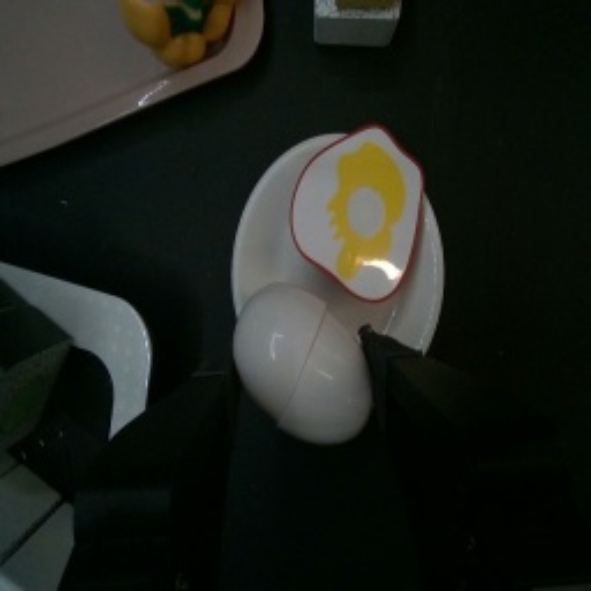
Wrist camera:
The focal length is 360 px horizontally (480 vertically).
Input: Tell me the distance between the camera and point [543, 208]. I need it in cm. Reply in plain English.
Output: About 16.6 cm.
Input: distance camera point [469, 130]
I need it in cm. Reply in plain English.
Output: Estimated at 16.5 cm.
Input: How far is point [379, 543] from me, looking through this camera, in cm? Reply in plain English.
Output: About 17.9 cm from the camera.
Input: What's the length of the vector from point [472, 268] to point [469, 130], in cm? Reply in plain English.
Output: Straight line: 4.8 cm.
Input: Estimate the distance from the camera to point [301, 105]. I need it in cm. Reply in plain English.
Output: Estimated at 16.8 cm.
